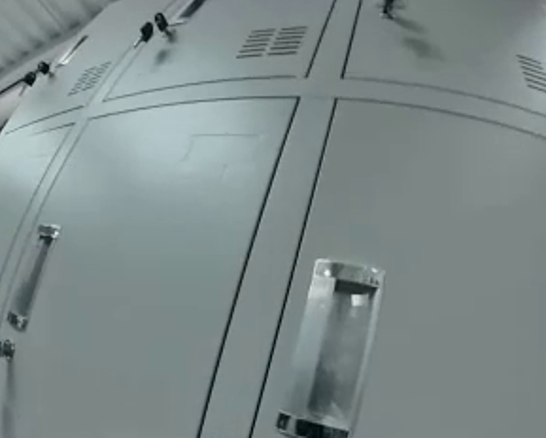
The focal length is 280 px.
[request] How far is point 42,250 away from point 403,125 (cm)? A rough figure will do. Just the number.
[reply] 34
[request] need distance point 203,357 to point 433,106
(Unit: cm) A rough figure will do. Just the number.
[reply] 26
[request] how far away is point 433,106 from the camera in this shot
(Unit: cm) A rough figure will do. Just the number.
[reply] 22
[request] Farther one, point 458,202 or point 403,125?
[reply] point 403,125
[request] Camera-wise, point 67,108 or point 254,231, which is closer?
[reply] point 254,231
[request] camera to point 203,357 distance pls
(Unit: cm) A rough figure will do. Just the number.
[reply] 16
